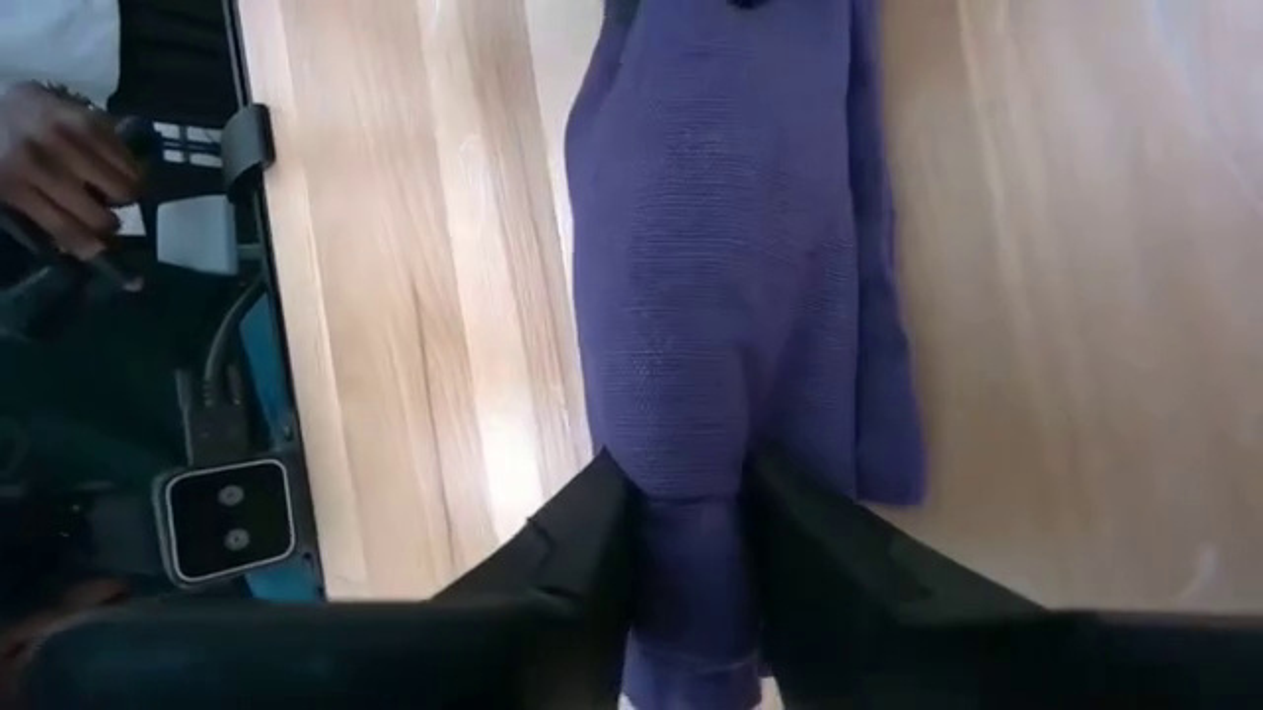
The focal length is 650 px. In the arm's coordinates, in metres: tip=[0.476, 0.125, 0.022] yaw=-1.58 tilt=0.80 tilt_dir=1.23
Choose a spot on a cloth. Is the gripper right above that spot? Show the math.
Cloth: at (742, 344)
Spot straight below the gripper: (759, 445)
Error right in the image ≈ 0.014 m, ignoring height (the point only appears left of the landing spot because of the viewpoint)
Error up in the image ≈ 0.022 m
Image right, in the arm's axes = (cos(yaw), sin(yaw)) = (cos(-1.58), sin(-1.58)) = (-0.009, -1.000)
Image up, in the arm's axes = (-sin(yaw), cos(yaw)) = (1.000, -0.009)
Move = error right × image right + error up × image up = 0.014 × (-0.009, -1.000) + 0.022 × (1.000, -0.009) = (0.022, -0.014) m
Target = tip + move = (0.476, 0.125) + (0.022, -0.014) = (0.498, 0.111) m
Distance to move = √(0.022² + (-0.014)²) = 0.026 m
Lined up (within 0.02 m)? 0.026 ≥ 0.02, so no
